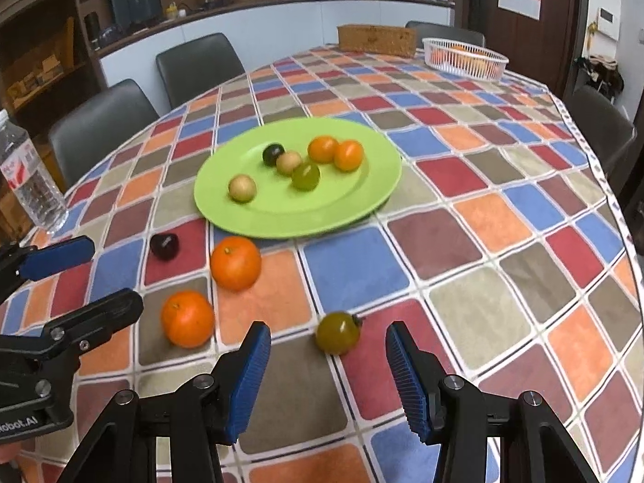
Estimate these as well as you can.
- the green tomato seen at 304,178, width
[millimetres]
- approximately 27 millimetres
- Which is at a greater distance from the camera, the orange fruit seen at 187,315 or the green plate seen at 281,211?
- the green plate
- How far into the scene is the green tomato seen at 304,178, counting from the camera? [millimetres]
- approximately 258 millimetres
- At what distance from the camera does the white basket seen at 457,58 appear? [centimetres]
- approximately 55.4 centimetres
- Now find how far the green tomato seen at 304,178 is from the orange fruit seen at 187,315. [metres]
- approximately 0.161 metres
